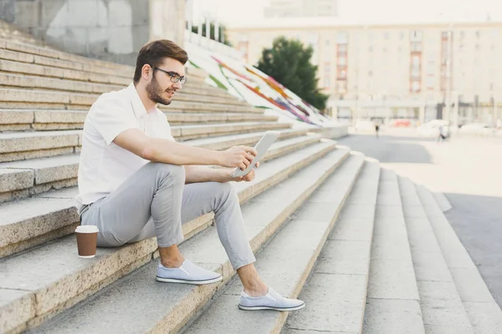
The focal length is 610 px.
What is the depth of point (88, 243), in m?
2.814
